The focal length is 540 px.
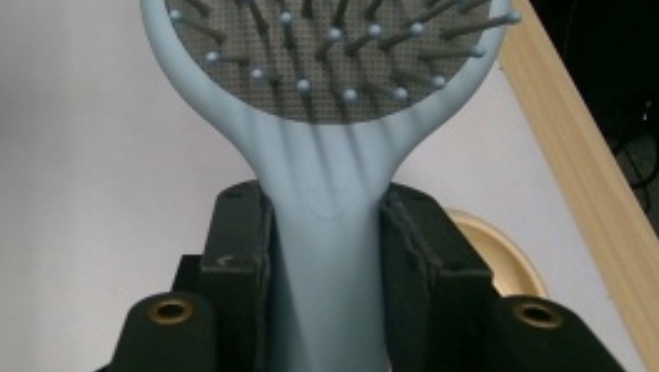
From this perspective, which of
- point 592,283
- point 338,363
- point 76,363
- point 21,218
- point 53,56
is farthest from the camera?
point 592,283

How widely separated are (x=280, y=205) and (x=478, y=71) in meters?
0.04

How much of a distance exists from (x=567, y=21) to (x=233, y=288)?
61.73 inches

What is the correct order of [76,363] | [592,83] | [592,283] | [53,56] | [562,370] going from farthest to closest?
1. [592,83]
2. [592,283]
3. [53,56]
4. [76,363]
5. [562,370]

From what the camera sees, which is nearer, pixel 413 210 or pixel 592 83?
pixel 413 210

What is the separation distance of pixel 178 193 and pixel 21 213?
0.09 m

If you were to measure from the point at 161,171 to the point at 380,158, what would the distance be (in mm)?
266

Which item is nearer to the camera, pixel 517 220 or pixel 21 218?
pixel 21 218

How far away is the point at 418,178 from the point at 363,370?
32.0 centimetres

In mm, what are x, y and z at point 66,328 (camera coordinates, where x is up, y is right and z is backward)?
(-75, -139, -273)

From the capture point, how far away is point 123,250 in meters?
0.30

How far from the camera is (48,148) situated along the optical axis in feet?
1.03

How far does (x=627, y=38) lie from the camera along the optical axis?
4.389 ft

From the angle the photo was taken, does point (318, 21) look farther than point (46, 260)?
No

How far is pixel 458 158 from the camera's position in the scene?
0.42 metres

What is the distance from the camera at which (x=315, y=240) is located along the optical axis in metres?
0.09

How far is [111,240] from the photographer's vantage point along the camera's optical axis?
0.988 feet

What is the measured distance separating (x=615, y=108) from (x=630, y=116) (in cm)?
8.7

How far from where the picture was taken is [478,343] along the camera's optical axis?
72mm

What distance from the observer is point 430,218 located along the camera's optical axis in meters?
0.09

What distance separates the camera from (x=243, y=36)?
0.09 m

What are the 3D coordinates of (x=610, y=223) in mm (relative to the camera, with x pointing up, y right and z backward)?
(-30, 224, -463)

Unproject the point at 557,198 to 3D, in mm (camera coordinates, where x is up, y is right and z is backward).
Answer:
(-9, 170, -431)
